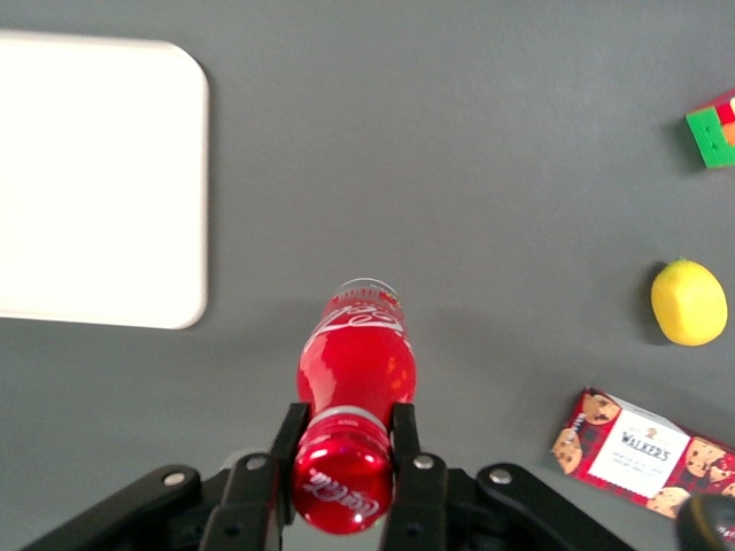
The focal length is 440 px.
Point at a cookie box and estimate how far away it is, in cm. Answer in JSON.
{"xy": [621, 448], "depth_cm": 42.8}
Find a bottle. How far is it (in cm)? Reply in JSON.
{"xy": [356, 364], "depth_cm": 17.5}
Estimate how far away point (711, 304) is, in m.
0.397
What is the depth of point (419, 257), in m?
0.441
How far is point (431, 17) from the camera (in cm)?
40.8
